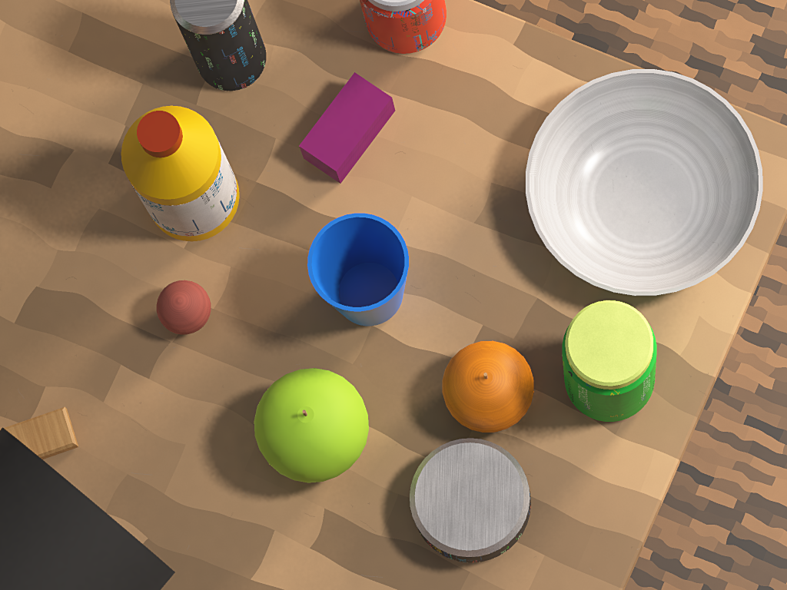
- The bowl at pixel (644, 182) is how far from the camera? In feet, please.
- ~6.5 feet
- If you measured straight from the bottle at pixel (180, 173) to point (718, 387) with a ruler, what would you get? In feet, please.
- ~3.7 feet
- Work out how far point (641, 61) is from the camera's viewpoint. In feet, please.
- ~9.7 feet
